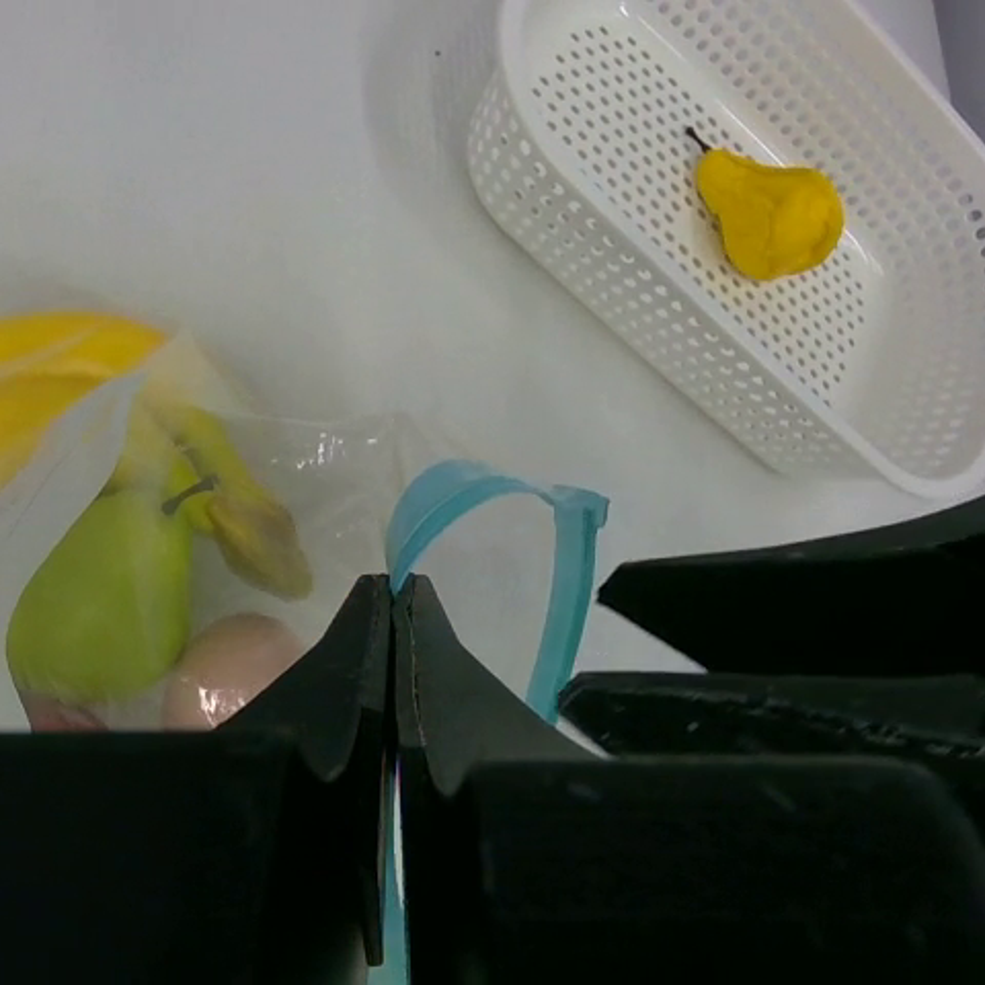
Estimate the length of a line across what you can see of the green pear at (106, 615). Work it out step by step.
Actual size: about 7.0 cm
Edge pixels: (54, 697), (175, 509)
Apparent size = sqrt((175 - 54)^2 + (697 - 509)^2) = 224 px
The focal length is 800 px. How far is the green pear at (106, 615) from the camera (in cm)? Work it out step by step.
Distance = focal length * actual size / apparent size = 800 * 7.0 / 224 = 25.0 cm
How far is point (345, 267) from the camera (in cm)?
39.0
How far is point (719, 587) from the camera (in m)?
0.194
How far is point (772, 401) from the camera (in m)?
0.402
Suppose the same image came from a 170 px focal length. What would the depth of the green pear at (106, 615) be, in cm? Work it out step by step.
Distance = focal length * actual size / apparent size = 170 * 7.0 / 224 = 5.3 cm
